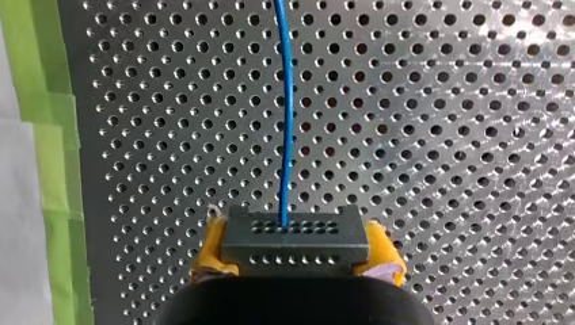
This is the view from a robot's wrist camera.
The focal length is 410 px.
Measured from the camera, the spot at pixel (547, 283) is 34 cm away.
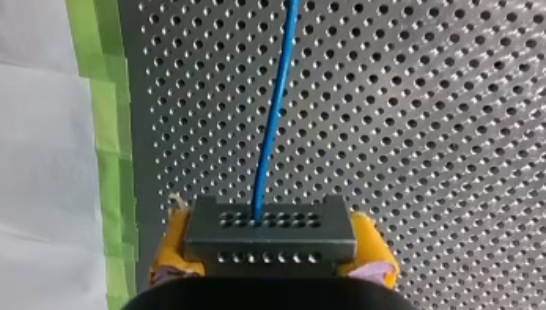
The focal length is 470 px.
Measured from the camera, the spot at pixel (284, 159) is 48 cm away.
